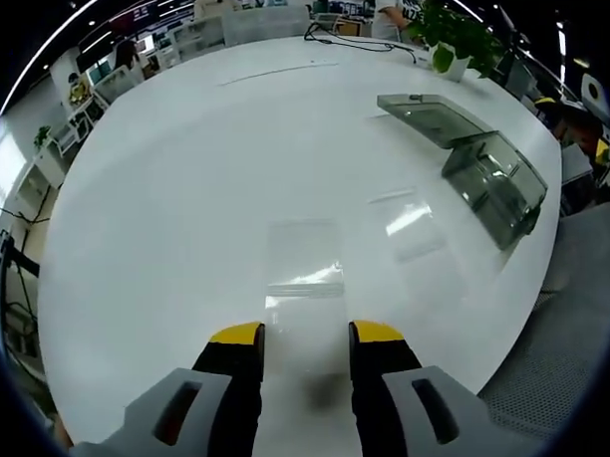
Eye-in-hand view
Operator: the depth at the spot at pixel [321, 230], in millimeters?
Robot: approx. 157 millimeters
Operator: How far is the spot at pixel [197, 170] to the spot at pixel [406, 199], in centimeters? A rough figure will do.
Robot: approx. 21 centimeters
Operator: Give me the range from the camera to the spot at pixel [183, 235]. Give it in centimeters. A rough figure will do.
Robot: approx. 16 centimeters
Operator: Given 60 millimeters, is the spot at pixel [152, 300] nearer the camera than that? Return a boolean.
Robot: false
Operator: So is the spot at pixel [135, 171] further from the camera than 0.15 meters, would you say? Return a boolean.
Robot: true
